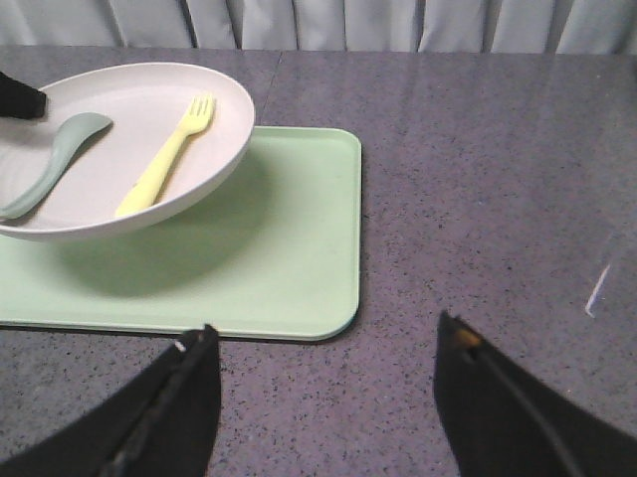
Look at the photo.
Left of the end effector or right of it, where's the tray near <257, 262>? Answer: left
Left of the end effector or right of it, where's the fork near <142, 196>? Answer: left
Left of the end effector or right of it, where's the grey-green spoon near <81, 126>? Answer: left
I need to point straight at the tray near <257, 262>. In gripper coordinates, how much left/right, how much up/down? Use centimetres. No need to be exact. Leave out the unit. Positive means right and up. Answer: [-5, -9]
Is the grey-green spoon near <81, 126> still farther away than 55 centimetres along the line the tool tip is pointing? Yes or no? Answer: no
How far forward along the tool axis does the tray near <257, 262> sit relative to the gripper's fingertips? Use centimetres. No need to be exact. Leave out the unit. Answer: 26
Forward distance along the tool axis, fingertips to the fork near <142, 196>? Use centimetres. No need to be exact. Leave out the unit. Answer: 25
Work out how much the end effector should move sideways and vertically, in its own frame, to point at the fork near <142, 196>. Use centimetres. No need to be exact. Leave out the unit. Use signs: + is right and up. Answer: [-13, -4]
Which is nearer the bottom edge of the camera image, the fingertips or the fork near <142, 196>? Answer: the fingertips
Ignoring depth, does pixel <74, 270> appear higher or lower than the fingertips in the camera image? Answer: higher
